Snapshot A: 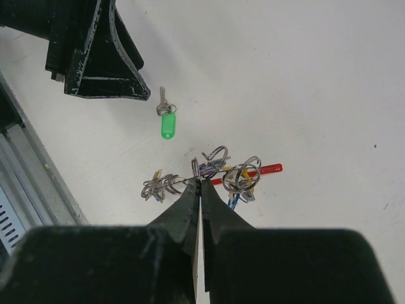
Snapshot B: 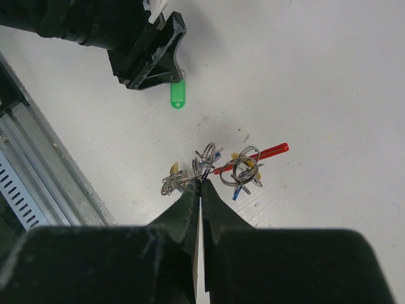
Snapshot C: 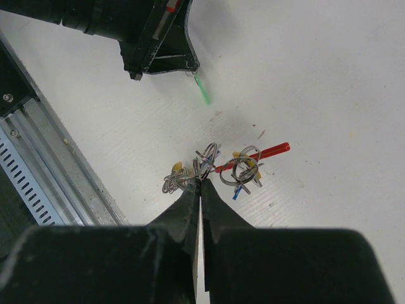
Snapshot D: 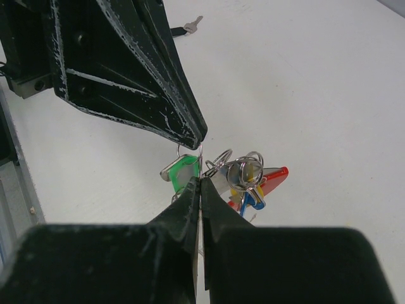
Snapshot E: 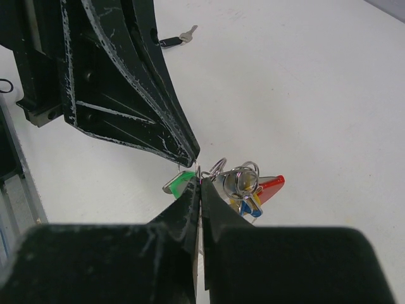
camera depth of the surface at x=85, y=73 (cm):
13.8
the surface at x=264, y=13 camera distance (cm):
50.1
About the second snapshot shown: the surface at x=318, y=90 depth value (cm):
36.0
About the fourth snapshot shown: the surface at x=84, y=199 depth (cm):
33.4
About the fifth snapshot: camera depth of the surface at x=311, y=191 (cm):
33.1
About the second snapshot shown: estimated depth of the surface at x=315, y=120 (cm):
35.8
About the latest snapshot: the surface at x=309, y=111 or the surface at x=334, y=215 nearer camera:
surface at x=334, y=215
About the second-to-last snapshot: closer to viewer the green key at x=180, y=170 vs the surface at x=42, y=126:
green key at x=180, y=170
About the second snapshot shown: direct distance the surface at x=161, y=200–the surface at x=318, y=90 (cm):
28.2
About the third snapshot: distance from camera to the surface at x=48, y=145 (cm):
38.5
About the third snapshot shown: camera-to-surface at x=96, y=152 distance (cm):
37.3
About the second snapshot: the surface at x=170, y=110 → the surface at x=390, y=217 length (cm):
35.1
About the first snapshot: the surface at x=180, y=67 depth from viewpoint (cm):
43.1
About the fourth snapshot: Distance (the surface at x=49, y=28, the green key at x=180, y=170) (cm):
10.2
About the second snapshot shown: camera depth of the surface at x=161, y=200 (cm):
36.8
